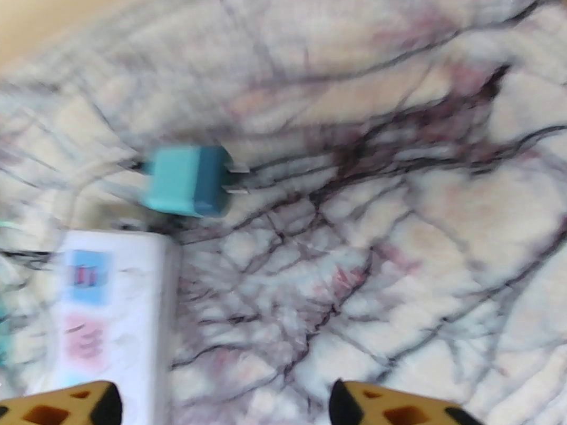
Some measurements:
Considering only the image's vertical axis, the way the strip lies from the teal plug is down.
To be horizontally centred in the photo, the teal plug would need to move right.
